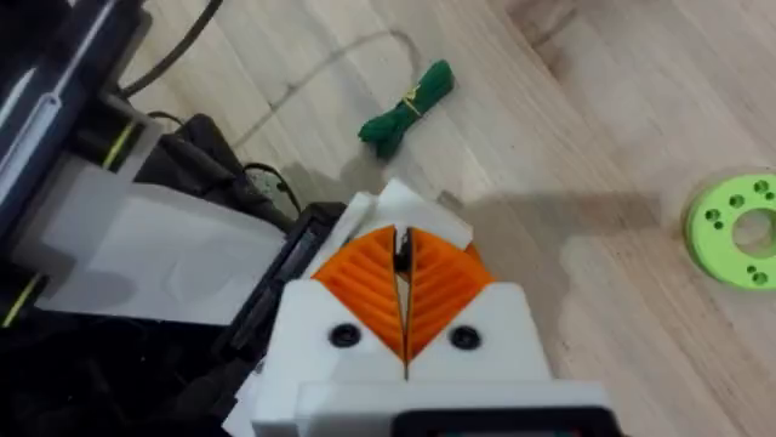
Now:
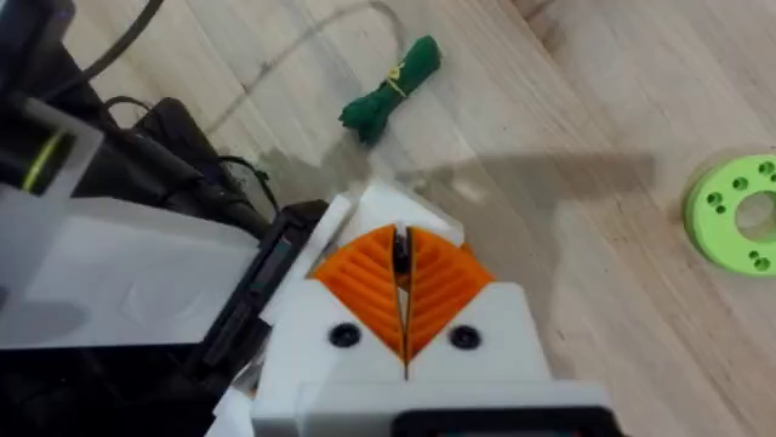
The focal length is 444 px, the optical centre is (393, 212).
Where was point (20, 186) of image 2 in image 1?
[101, 163]
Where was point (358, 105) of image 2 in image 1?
[376, 122]
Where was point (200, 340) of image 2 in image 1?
[229, 323]
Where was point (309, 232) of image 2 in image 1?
[330, 228]
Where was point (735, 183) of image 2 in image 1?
[732, 201]
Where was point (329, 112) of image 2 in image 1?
[348, 129]
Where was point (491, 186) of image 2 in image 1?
[499, 200]
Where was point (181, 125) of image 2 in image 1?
[210, 139]
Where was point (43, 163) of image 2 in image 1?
[120, 145]
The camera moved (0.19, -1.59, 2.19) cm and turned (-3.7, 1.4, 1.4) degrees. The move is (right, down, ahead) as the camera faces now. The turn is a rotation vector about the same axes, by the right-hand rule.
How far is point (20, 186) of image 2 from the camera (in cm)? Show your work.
Match in image 1: (101, 163)
Lens distortion: small
Without the rotation = (101, 163) rotated by (3.7, -1.4, -1.4) degrees = (81, 140)
Shift in x = 81 - 20 = 61 px
Pixels from centre = 81 - 393 = -312 px
Depth = (focal length * move right - pixels from centre * move ahead) / shift = (444 * 0.19 - (-312) * 2.19) / 61 = (84.36 - (-683.28)) / 61 = 767.64 / 61 = 12.6 cm
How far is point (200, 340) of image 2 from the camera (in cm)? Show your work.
Match in image 1: (229, 323)
Lens distortion: small
Without the rotation = (229, 323) rotated by (3.7, -1.4, -1.4) degrees = (221, 298)
Shift in y = 298 - 340 = -42 px
Pixels from centre = 298 - 212 = 86 px
Depth = (focal length * move down - pixels from centre * move ahead) / shift = (444 * (-1.59) - 86 * 2.19) / (-42) = (-705.96 - 188.34) / (-42) = -894.3 / (-42) = 21.3 cm
